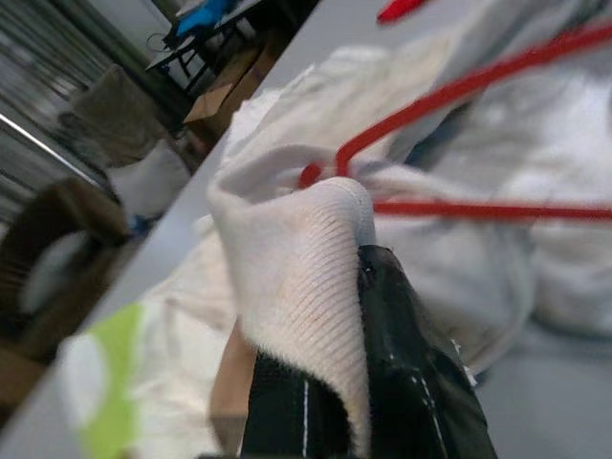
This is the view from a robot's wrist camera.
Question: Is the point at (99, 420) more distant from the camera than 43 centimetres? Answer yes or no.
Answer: No

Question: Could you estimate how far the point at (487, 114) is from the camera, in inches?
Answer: The depth is 11.5 inches.

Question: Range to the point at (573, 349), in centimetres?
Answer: 20.0 centimetres or so.

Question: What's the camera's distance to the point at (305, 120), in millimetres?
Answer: The point at (305, 120) sits about 360 millimetres away.

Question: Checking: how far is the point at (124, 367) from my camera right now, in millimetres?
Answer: Close to 332 millimetres.

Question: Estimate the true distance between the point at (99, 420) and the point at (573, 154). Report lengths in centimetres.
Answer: That's roughly 37.9 centimetres.

